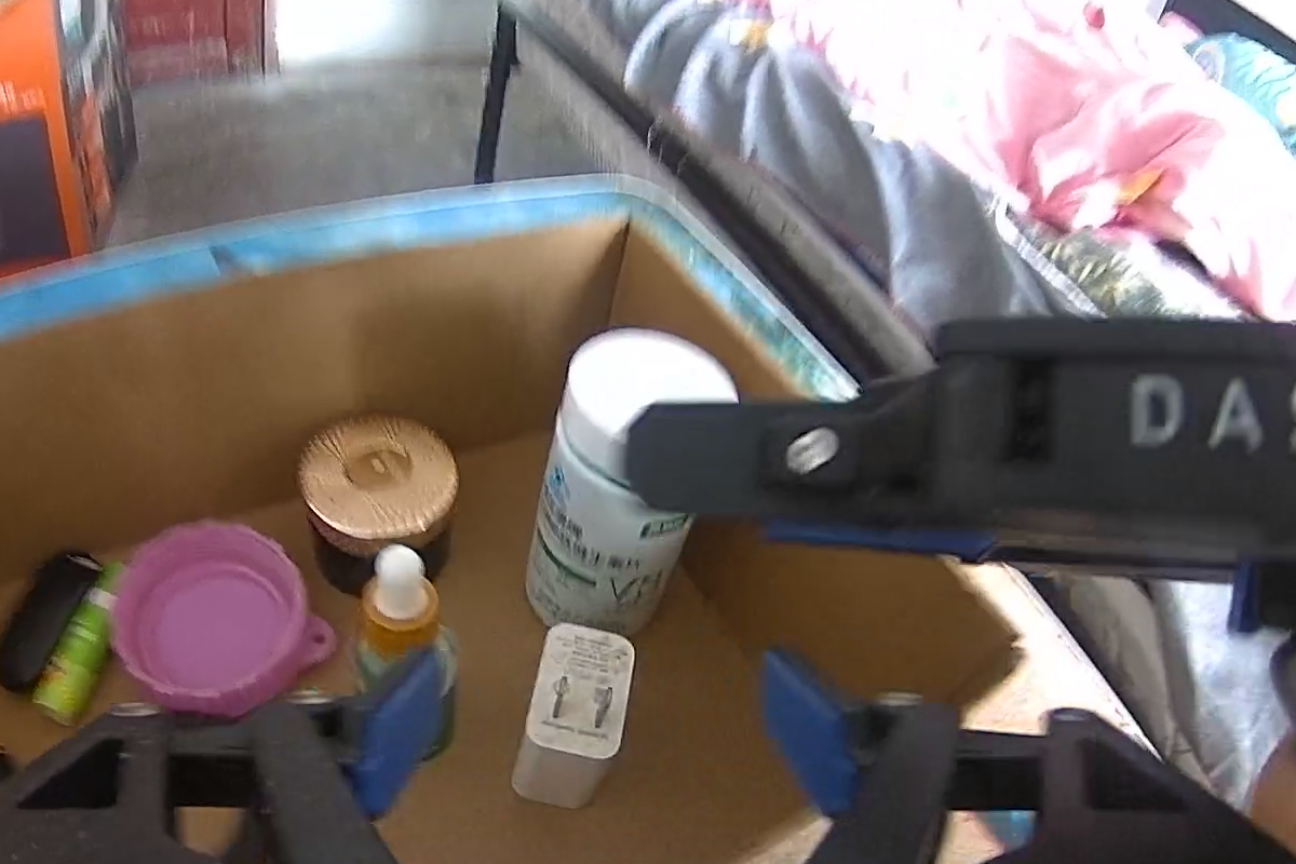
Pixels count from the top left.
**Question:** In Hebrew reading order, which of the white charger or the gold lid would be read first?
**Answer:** the white charger

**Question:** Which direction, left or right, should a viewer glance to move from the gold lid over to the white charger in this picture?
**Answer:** right

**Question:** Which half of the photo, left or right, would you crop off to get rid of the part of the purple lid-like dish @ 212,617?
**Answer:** left

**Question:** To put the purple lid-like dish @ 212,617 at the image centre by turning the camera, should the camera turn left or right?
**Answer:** left

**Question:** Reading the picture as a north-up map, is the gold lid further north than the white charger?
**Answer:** yes

